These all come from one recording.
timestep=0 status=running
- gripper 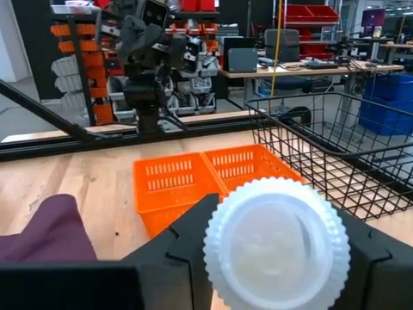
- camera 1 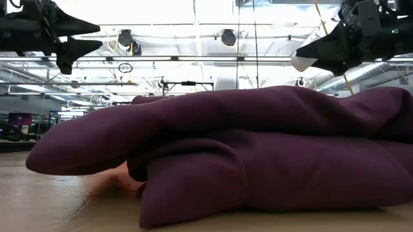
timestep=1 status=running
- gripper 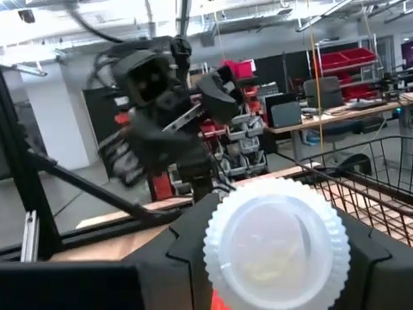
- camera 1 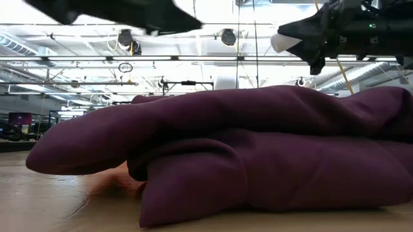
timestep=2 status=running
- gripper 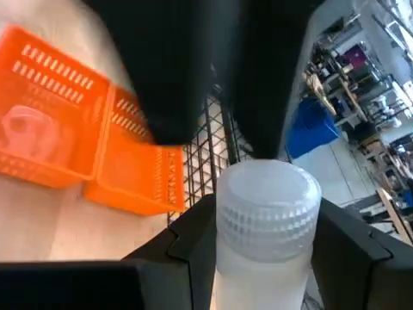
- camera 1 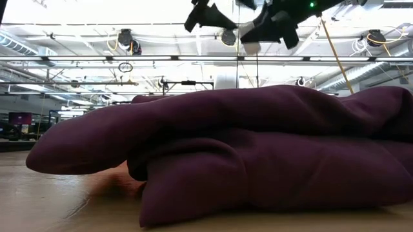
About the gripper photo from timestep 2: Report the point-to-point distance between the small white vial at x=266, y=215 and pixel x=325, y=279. Approximately 2.7 cm.
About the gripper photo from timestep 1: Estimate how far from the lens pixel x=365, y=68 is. Approximately 434.5 cm.
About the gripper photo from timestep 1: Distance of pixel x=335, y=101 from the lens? Approximately 311.9 cm.
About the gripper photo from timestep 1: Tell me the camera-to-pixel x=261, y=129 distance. Approximately 232.0 cm.
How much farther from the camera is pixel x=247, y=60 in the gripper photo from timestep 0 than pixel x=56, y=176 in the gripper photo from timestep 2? 198.7 cm.
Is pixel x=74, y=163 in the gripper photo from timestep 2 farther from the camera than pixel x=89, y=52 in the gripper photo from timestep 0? No.
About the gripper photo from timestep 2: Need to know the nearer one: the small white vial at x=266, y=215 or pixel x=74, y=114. The small white vial at x=266, y=215.
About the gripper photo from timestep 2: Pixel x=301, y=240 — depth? Approximately 8.0 cm.
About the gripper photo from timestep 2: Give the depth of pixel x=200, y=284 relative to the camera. Approximately 7.0 cm.
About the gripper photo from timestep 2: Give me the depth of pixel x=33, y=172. Approximately 27.4 cm.
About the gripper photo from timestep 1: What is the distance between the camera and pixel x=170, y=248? Approximately 6.4 cm.
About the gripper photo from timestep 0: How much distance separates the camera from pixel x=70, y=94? Approximately 277.4 cm.
